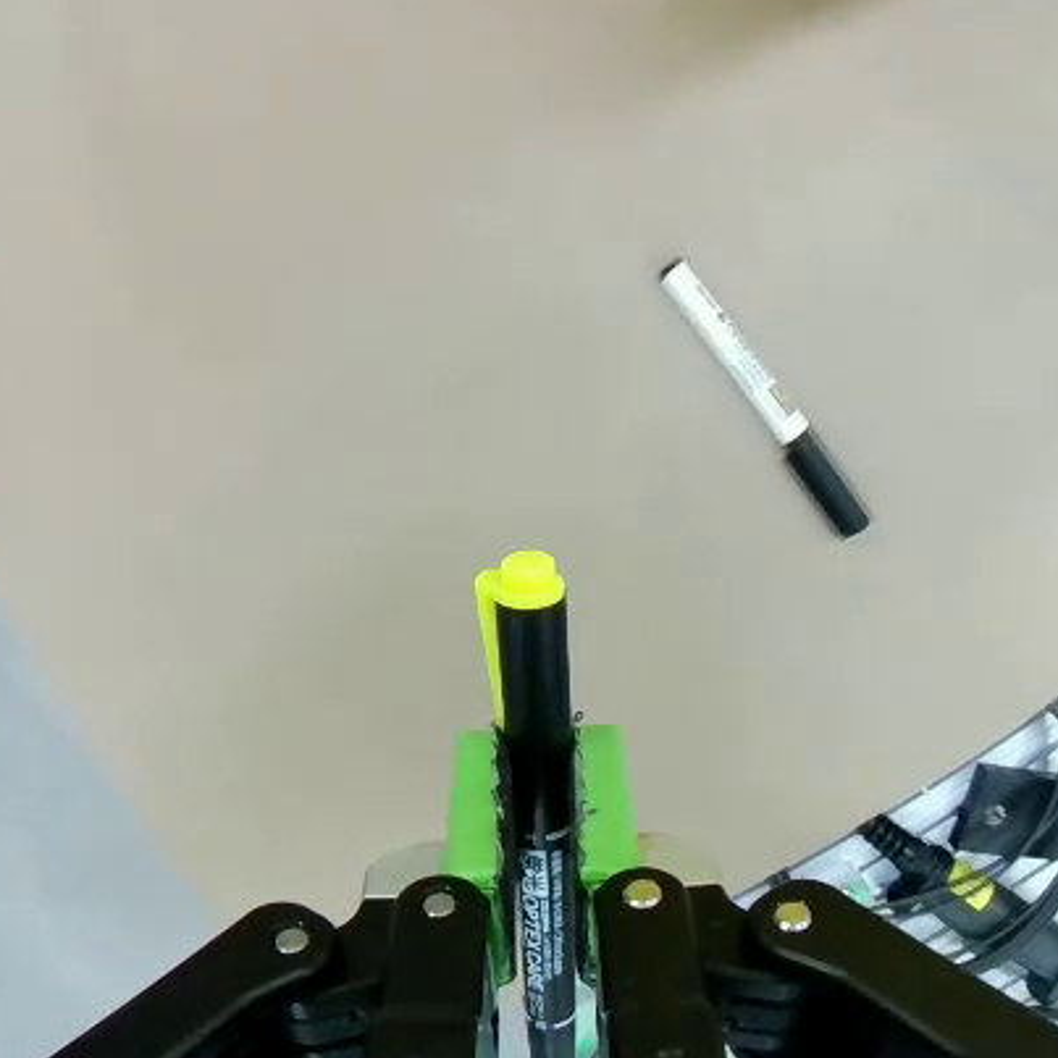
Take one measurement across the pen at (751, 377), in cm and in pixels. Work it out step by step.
Physical size: about 13.7 cm
Edge pixels: (672, 264), (859, 530)
Size in pixels = sqrt((859 - 672)^2 + (530 - 264)^2) = 325 px
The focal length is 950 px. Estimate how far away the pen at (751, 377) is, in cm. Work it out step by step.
Distance = focal length * physical size / size in pixels = 950 * 13.7 / 325 = 40.0 cm
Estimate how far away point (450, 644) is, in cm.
40.8
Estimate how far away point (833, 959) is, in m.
0.09
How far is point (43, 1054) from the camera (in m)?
1.47
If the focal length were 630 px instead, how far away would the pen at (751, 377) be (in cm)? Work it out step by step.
Distance = focal length * physical size / size in pixels = 630 * 13.7 / 325 = 26.6 cm
